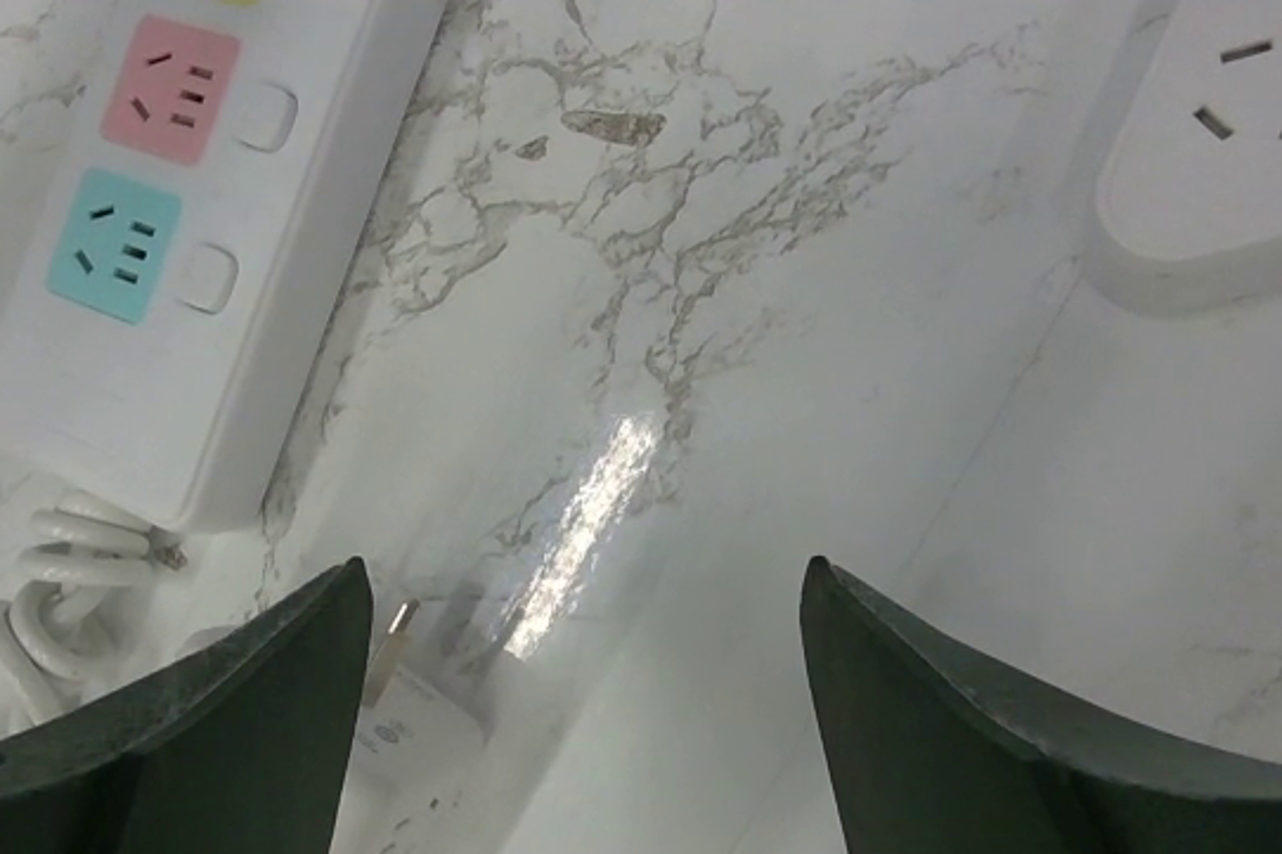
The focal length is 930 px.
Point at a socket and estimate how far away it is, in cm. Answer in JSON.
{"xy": [178, 67], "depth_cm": 23.2}
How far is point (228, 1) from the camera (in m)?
0.229
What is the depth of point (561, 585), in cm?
22.4
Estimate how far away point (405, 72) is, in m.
0.239
